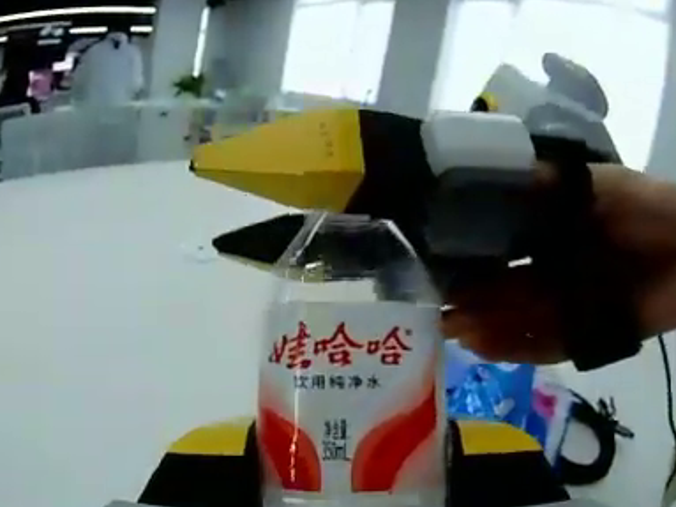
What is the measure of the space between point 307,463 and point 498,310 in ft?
0.296

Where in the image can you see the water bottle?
(350, 463)

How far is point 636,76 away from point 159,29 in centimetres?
562.3

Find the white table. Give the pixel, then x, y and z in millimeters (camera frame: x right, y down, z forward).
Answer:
[39,340], at (-291, 82, 273)

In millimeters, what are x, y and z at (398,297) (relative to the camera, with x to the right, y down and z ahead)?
(16, 12, 99)

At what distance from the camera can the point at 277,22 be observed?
4.150 metres

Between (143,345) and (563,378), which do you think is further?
(563,378)

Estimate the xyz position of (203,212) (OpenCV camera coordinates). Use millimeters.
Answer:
(-236, -72, 630)

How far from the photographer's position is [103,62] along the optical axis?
1921mm

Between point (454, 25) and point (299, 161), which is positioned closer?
point (299, 161)

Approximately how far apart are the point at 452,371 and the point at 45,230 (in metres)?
0.615

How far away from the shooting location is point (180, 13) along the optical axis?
4387 mm

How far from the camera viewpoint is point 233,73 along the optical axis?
496.7cm

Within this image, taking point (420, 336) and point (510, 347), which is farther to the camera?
point (510, 347)

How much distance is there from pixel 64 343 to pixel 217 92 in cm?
332.3

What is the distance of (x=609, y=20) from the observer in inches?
63.38

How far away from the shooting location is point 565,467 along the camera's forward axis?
229 mm

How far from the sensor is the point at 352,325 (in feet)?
0.304

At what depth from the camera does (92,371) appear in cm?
26.1
